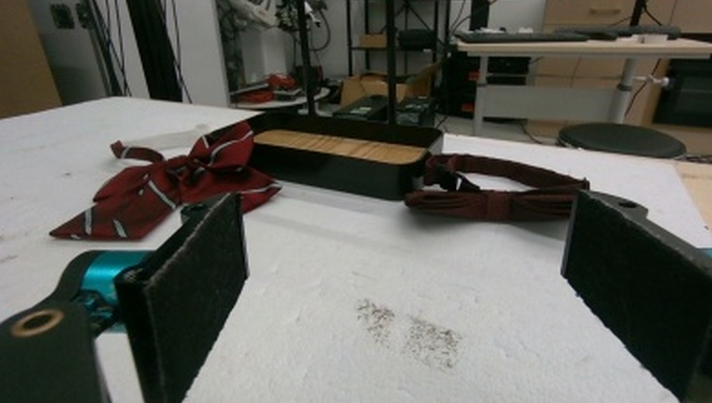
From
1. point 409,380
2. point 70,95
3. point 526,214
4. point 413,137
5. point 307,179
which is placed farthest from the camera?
point 70,95

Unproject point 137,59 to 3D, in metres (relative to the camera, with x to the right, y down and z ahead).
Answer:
(-0.813, -0.532, 1.478)

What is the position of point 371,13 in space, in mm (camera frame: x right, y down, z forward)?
(123, -1478, 3085)

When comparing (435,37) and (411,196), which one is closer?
(411,196)

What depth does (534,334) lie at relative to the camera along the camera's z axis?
17.4 cm

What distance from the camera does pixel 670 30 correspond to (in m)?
1.325

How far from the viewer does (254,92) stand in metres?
2.811

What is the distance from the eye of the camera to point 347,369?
162mm

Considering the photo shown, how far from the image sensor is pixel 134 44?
145.9 cm

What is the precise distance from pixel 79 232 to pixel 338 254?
172mm

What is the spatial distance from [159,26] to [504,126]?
6.887ft

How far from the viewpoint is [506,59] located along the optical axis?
233.6 cm

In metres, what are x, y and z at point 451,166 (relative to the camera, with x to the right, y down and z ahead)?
(0.079, -0.029, 0.324)

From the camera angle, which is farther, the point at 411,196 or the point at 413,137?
the point at 413,137

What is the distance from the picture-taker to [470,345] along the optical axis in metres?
0.170

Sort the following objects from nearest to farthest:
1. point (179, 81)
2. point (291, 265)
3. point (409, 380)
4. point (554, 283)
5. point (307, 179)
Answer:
point (409, 380), point (554, 283), point (291, 265), point (307, 179), point (179, 81)

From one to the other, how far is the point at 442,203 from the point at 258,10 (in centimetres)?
280.0

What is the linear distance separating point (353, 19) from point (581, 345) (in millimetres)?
3351

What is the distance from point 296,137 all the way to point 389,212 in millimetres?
171

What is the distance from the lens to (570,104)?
66.86 inches

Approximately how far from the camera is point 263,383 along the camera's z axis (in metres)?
0.158

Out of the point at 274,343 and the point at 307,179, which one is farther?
the point at 307,179

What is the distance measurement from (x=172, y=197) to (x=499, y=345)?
244mm
